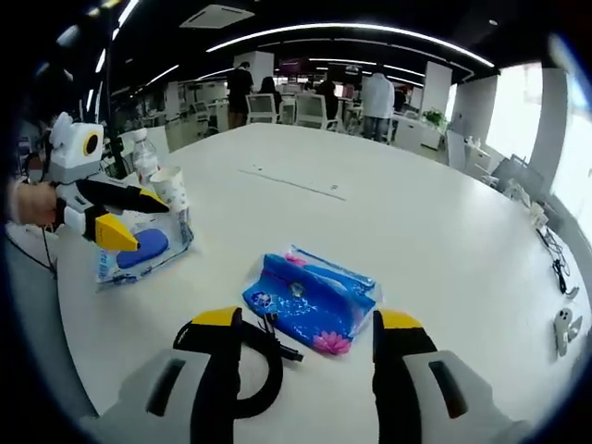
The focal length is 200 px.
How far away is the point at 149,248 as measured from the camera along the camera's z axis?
239 mm

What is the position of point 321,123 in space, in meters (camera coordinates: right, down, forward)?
(0.216, -1.276, 2.221)

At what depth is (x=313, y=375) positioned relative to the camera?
5.79 inches

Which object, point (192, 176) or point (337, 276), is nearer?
point (337, 276)

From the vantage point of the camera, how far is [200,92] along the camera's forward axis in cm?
417.1

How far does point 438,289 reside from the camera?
224mm

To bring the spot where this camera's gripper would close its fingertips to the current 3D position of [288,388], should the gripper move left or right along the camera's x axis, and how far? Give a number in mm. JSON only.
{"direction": "left", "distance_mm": 26}

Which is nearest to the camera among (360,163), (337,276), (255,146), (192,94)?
(337,276)

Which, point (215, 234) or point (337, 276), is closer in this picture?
point (337, 276)

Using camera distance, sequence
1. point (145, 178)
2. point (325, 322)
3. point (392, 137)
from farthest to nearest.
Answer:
point (392, 137) → point (145, 178) → point (325, 322)

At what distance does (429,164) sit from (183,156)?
991mm

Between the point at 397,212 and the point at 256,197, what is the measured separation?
287mm

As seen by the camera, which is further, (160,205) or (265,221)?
(265,221)

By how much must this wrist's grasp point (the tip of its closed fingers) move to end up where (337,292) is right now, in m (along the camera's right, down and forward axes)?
(0.023, 0.016, 0.066)

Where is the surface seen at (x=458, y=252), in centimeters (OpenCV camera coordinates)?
(28.9, 5.3, 28.0)

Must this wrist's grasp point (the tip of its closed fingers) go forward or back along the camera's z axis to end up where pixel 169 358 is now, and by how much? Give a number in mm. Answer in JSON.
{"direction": "back", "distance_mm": 79}

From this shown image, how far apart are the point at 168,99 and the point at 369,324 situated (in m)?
6.49

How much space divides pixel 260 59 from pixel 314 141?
5525mm

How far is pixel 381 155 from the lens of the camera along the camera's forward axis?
65.7cm

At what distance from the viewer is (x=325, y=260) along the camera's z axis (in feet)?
0.86

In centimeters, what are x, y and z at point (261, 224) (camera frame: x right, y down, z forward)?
(-7.1, -0.1, 31.7)

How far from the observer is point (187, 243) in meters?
0.25

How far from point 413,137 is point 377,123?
0.61 m

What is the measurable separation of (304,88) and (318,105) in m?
1.22

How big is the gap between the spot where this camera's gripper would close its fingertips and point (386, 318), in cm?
5.6

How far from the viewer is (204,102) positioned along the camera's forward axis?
146.13 inches

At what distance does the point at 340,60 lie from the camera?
147.69 inches
